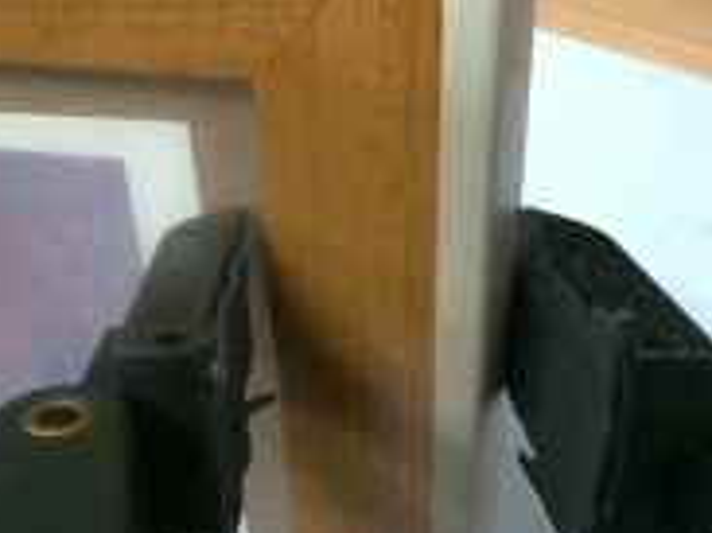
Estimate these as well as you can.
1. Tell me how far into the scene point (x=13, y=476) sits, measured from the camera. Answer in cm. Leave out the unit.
5.9
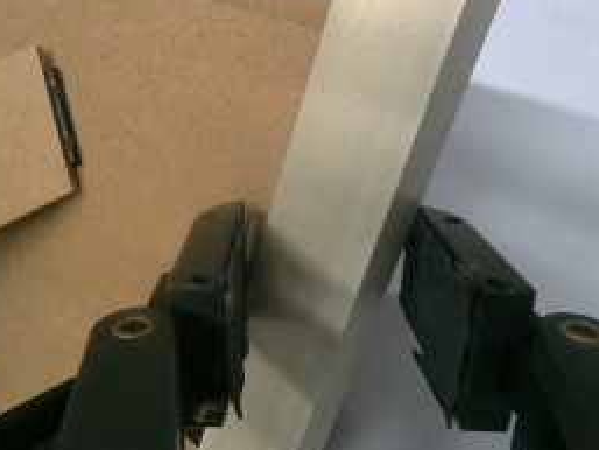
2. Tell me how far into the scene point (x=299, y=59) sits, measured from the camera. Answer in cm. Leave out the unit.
9.8
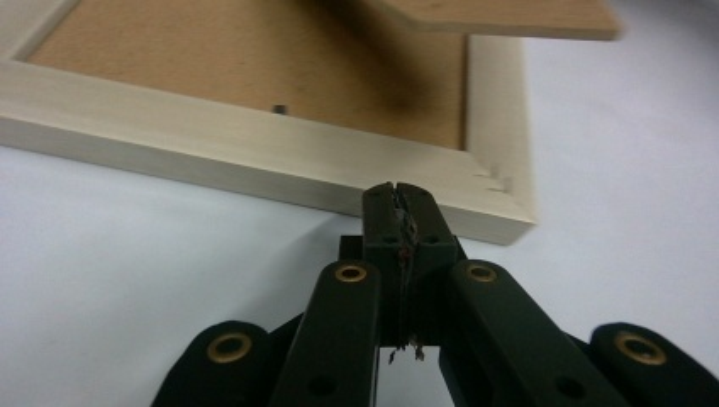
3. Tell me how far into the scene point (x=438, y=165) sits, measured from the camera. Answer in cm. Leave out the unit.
13.1
